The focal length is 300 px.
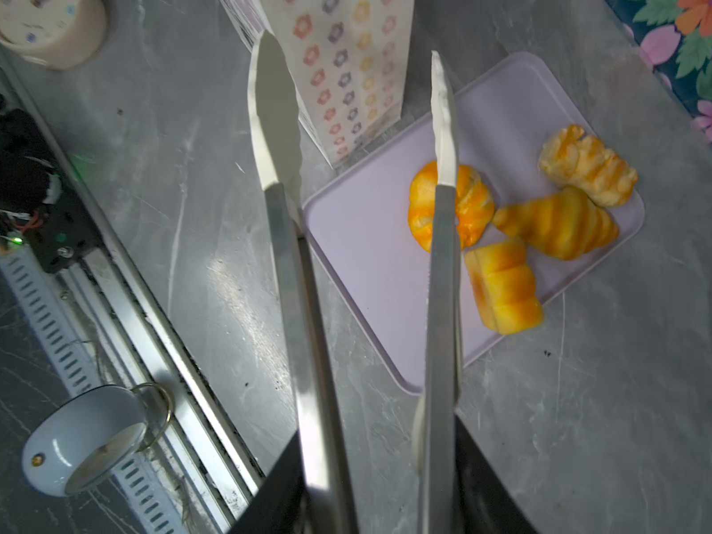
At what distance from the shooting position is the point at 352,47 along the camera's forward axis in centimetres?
21.9

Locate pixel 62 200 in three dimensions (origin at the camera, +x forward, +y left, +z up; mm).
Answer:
(405, 365, 79)

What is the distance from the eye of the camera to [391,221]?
38.3 centimetres

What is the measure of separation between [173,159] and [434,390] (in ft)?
1.486

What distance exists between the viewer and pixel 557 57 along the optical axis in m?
0.385

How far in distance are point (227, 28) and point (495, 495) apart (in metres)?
0.536

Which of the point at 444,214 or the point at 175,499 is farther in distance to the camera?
the point at 175,499

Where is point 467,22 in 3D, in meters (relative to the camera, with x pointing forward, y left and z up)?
(0.394, -0.155, 0.316)

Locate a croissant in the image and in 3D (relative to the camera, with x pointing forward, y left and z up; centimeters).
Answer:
(556, 222), at (32.9, -23.1, 4.8)

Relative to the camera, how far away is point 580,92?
38.1 cm

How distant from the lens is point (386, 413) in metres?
0.374

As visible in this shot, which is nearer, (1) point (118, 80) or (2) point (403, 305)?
(2) point (403, 305)

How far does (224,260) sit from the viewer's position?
39.8 centimetres

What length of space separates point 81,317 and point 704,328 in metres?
0.786

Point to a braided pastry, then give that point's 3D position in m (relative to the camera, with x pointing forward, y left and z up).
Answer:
(588, 166), at (0.329, -0.273, 0.110)

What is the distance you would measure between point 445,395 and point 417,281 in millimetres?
312

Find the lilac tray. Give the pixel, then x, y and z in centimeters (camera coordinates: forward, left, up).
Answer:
(362, 240), at (38.4, -1.0, 3.2)

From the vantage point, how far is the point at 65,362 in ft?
1.300

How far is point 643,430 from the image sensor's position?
35.2cm

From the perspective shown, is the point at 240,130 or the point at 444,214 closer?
the point at 444,214

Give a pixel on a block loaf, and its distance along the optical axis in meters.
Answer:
[505, 287], 0.299 meters

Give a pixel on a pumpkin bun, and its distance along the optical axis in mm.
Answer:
[473, 208], 349 mm
